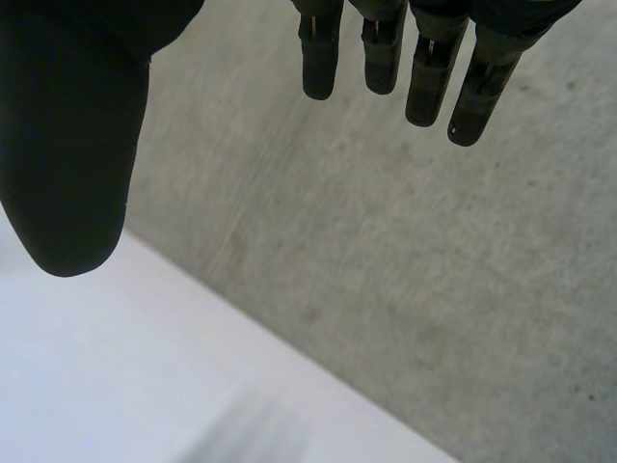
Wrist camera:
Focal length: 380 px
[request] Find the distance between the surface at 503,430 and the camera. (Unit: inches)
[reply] Roughly 23.8 inches from the viewpoint.
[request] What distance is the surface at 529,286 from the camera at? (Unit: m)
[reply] 0.585 meters or so.
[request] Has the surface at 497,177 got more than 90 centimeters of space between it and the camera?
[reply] no
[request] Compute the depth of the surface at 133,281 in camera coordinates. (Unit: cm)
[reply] Close to 61.4 centimeters.
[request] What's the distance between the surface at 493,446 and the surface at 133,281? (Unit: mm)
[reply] I'd say 642 millimeters.
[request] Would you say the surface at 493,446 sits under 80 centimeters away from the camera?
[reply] yes
